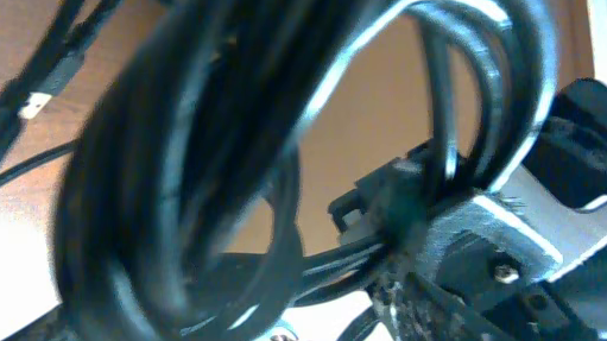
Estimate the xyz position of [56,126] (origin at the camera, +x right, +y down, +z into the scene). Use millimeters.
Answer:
(-343, -61, 507)

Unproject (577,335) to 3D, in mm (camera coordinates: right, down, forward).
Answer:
(101, 61, 152)

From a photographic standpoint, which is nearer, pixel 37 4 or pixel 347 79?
pixel 37 4

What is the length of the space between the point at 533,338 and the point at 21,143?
0.54m

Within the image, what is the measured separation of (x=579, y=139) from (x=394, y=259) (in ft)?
0.33

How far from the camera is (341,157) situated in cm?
84.8

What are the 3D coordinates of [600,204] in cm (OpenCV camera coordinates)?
(11.5, 1.3, 15.8)

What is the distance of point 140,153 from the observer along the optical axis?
5.6 cm

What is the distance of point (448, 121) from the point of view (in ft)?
0.32

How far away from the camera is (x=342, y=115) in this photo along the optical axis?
2.741 ft

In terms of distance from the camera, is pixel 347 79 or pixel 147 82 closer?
pixel 147 82

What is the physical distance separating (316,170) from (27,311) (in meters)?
0.58

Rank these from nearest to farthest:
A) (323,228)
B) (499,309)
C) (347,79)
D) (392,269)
(392,269), (499,309), (347,79), (323,228)

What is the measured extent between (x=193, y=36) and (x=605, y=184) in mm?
170

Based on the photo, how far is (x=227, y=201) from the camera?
65mm

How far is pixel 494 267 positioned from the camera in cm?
14.0

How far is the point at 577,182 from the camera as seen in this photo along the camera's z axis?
162 mm

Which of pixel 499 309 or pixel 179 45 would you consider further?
pixel 499 309

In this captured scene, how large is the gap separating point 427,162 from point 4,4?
1.840ft

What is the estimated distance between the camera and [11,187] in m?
0.43

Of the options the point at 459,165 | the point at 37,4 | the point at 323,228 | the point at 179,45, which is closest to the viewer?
the point at 179,45

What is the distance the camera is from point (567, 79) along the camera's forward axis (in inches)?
27.68

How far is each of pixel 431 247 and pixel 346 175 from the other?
736 millimetres
